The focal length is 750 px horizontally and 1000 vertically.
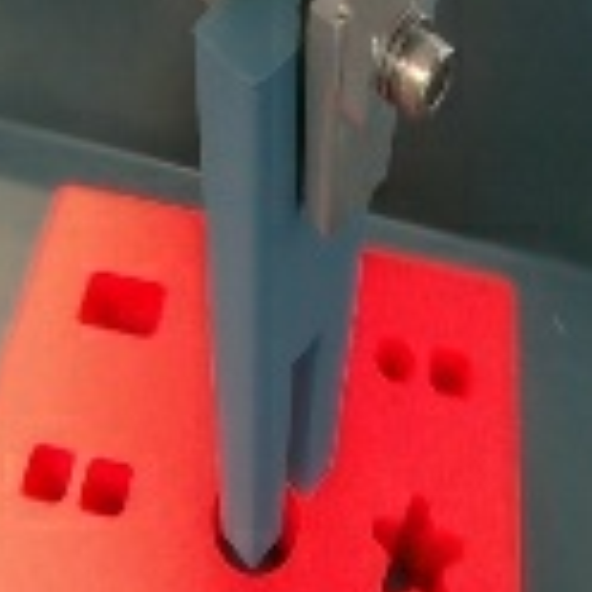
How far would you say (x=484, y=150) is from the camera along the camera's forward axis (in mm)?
414

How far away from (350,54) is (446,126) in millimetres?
300

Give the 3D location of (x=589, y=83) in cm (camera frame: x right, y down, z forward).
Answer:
(14.9, -8.1, 38.5)

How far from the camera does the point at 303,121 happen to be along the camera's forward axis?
0.13 metres

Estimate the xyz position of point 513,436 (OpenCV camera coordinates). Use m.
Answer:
(0.095, 0.046, 0.330)

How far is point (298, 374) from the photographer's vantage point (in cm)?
19.2

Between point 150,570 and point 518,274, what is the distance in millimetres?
254

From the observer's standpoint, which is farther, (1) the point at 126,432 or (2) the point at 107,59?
(2) the point at 107,59

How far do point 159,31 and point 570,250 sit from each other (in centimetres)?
25.3

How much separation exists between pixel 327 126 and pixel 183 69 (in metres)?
0.31

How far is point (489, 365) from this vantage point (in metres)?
0.35

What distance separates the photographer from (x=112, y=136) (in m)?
0.45

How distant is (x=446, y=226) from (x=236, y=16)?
1.091 feet

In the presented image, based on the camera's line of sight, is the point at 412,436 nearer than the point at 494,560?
No

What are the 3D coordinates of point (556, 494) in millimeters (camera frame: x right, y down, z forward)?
(129, 74, 375)

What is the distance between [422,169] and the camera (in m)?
0.43

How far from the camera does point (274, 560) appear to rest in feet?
1.07

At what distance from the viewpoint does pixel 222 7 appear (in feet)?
0.42

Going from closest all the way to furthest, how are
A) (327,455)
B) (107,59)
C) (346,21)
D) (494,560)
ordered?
(346,21) → (327,455) → (494,560) → (107,59)

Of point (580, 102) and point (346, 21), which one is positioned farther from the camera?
point (580, 102)

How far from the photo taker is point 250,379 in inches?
6.52

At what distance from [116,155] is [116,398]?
0.548ft

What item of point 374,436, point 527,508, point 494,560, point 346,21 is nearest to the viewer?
point 346,21
